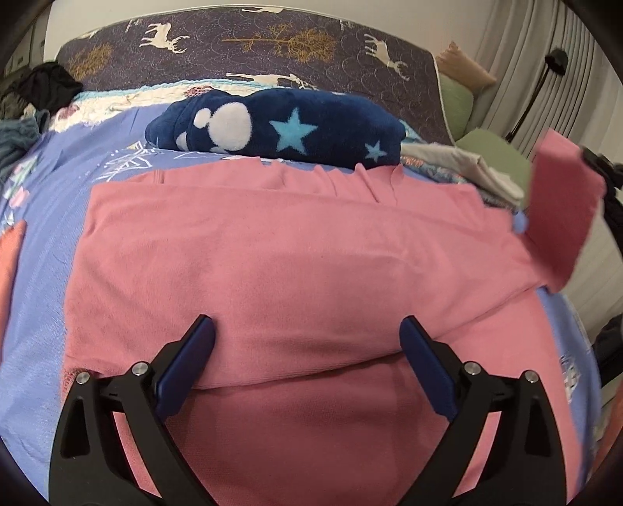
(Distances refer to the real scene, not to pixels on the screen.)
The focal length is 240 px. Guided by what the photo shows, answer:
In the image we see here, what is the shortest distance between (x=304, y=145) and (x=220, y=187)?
12.5 centimetres

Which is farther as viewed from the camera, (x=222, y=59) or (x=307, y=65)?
(x=307, y=65)

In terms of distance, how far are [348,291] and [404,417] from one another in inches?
3.08

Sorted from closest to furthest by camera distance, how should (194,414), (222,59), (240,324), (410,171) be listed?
1. (194,414)
2. (240,324)
3. (410,171)
4. (222,59)

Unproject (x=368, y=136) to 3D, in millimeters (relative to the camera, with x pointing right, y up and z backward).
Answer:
(67, 129, -239)

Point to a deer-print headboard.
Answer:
[249, 43]

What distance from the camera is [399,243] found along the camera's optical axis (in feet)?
0.58

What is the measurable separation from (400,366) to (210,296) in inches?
4.14

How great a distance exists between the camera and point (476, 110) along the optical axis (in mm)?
1045

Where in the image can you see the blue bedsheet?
(43, 241)

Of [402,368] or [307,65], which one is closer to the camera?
[402,368]

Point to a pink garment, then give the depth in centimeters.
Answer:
(288,265), 13.9 centimeters

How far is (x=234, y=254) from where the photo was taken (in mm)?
134

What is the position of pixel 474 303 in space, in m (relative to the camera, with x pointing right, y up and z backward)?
(0.129, -0.040, -0.152)

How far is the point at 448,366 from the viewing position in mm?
70

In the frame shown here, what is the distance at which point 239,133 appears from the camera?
256 mm

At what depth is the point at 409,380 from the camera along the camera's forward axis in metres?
0.10

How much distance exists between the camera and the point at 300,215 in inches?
6.76

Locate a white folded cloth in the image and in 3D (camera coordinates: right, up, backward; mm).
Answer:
[475,167], at (239, 121, -267)

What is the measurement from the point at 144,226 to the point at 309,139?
196mm

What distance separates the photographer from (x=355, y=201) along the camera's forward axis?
0.663 feet
